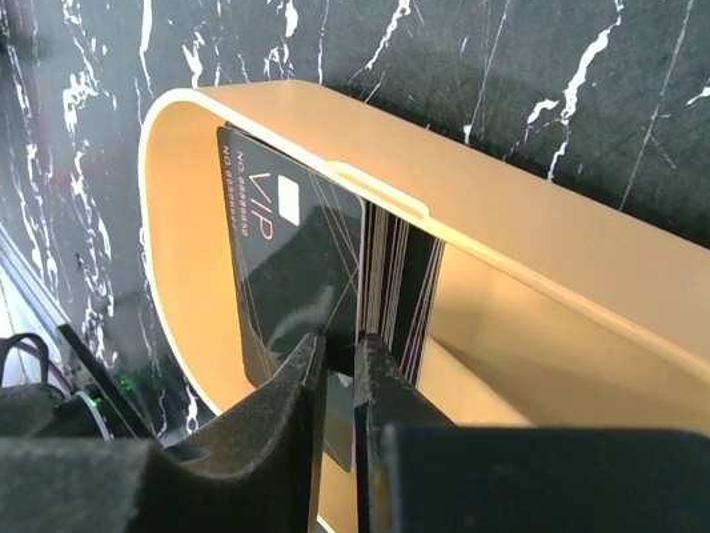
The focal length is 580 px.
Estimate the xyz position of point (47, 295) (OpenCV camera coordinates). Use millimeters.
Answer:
(-274, 26, 518)

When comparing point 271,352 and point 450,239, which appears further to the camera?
point 271,352

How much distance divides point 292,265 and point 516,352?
0.06 m

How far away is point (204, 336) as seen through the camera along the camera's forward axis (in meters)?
0.20

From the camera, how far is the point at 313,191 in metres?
0.13

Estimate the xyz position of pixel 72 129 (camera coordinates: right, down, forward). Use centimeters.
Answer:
(-16.2, -7.9, 33.6)

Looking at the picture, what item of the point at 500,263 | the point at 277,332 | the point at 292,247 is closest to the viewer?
the point at 500,263

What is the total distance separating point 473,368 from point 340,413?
38 millimetres

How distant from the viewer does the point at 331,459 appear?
16.4 cm

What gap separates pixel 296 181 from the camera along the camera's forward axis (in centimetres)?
13.6

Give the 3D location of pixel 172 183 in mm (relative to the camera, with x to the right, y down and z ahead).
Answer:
(-54, -25, 174)

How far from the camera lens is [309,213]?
137 millimetres

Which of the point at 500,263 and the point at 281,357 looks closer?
the point at 500,263

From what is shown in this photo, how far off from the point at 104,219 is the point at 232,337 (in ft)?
0.60

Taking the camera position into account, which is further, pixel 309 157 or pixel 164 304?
pixel 164 304

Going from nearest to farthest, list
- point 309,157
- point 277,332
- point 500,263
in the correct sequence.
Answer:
point 500,263
point 309,157
point 277,332

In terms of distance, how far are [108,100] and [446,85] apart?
0.21 metres

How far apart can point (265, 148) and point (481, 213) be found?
0.06 m

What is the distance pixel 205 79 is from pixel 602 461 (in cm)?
21.1

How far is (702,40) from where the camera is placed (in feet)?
0.31

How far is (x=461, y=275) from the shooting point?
0.15m

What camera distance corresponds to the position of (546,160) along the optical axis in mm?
123

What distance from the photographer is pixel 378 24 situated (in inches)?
5.77
